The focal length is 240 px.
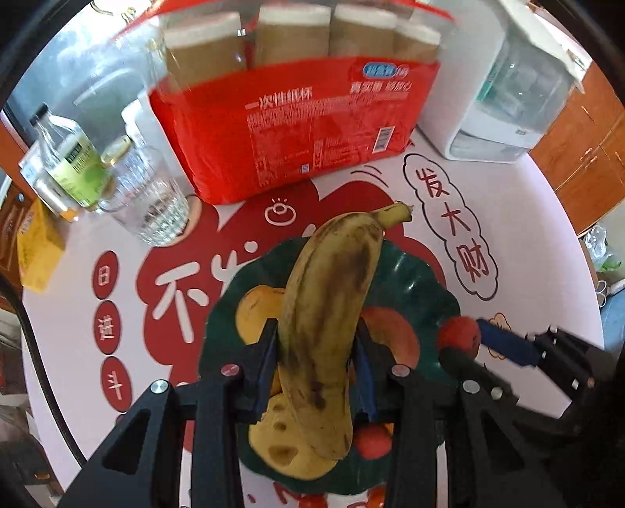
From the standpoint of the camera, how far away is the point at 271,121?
16.4cm

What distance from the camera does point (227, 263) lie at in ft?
0.75

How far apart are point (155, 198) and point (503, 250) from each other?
16.42 inches

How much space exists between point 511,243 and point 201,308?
401 millimetres

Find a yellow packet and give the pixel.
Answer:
(39,250)

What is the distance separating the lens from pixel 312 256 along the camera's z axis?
0.338 ft

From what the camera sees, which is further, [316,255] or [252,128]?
[252,128]

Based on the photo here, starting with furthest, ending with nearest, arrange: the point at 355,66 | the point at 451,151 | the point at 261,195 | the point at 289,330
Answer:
the point at 451,151 → the point at 261,195 → the point at 355,66 → the point at 289,330

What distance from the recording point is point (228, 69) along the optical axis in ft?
0.37

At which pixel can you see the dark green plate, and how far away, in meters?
(414,285), 0.208 meters

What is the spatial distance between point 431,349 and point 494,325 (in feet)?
0.26

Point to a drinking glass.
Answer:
(152, 199)

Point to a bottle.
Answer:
[74, 160]

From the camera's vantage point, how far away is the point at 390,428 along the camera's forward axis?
6.03 inches

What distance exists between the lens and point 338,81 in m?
0.15

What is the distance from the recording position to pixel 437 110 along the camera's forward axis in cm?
24.3

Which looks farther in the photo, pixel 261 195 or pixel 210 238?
pixel 261 195

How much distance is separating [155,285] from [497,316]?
39.1 cm

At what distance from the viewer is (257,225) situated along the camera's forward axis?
24.6 centimetres

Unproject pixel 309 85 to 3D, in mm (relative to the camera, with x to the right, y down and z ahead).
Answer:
(-1, -137, 146)

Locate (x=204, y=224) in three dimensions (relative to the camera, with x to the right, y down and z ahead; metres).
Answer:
(-0.117, -0.044, 0.244)
